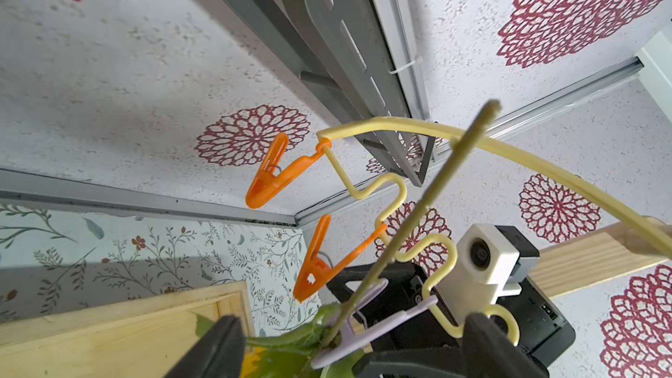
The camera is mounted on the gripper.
How far does the hand need to go straight ahead to be even with the lilac clip at (352, 343), in cm? 5.1
In the gripper frame, what is the left/right and up/down move toward the lilac clip at (352, 343), in cm? Positive means right and up. [-0.5, -8.3]
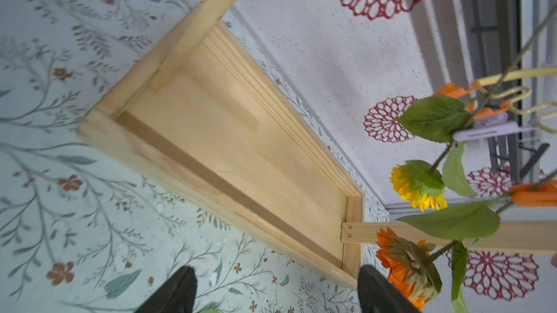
How far does the hand need to go straight ahead to be even with the orange flower at (414, 277), in cm? 8.9
In the gripper frame, what is the left/right and up/down move toward the orange flower at (414, 277), in cm? Positive means right and up. [15.0, -12.8]
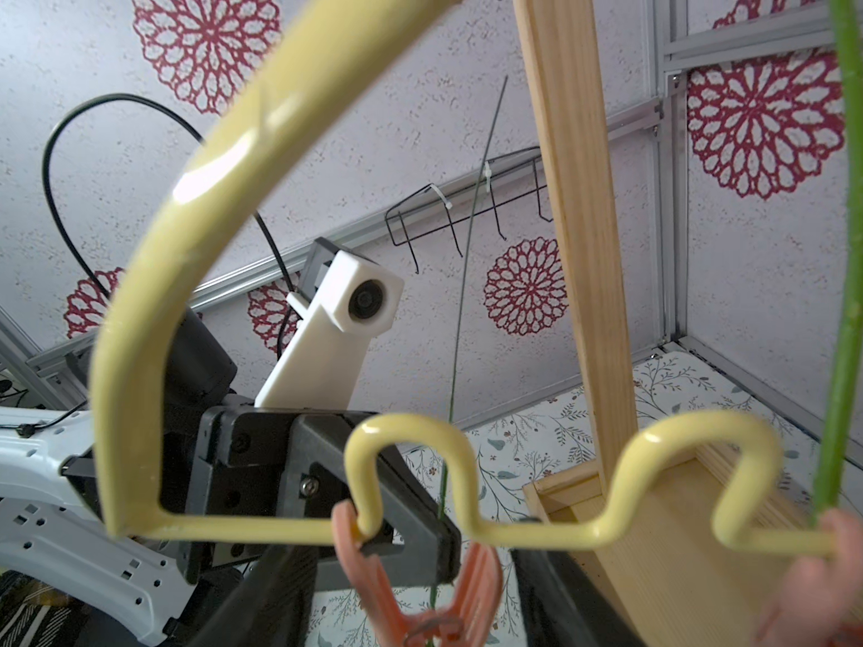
In the gripper frame, what is the left/right and up/down move toward the salmon-pink plastic clip at (461, 623), in cm? Count right and up as positive. [1.2, -2.2]
